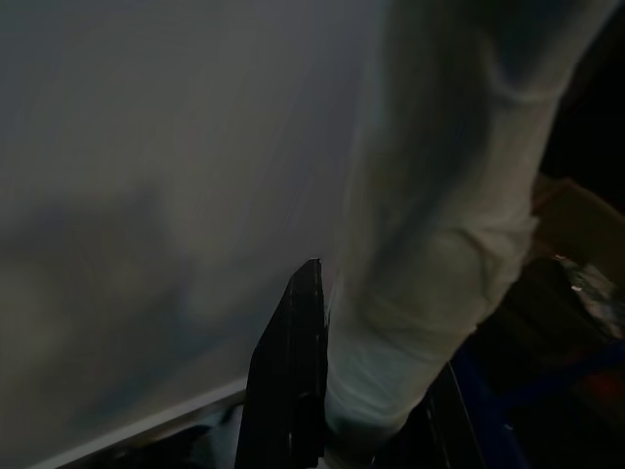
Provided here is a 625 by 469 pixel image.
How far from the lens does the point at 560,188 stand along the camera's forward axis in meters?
0.910

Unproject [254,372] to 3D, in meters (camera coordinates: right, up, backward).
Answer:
(-0.011, -0.025, -0.071)

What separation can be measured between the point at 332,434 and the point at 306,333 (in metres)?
0.017

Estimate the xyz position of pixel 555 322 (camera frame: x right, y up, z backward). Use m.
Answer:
(0.486, -0.182, -0.804)

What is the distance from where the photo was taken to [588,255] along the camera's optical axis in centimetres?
90.0

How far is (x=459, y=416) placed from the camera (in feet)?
0.213

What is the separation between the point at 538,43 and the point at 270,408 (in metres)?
0.062

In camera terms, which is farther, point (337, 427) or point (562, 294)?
point (562, 294)

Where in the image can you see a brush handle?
(431, 244)

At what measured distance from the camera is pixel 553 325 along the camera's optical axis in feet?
2.632

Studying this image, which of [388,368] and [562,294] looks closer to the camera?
[388,368]

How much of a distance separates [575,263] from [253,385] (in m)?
0.996

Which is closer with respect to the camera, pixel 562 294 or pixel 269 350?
pixel 269 350

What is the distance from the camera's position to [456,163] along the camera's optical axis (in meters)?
0.050

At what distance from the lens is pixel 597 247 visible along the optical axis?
0.890 meters

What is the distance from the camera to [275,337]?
2.93 inches

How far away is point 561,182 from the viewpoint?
0.917m
